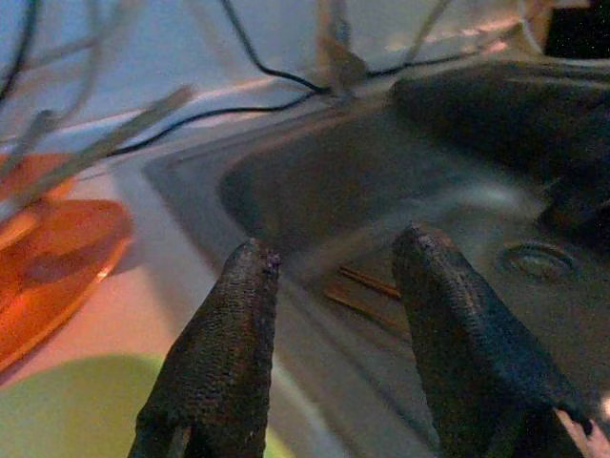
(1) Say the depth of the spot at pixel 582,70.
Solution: 49.3 centimeters.
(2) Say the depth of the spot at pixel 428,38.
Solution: 59.4 centimeters.
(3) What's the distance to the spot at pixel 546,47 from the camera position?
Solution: 56.3 centimeters.
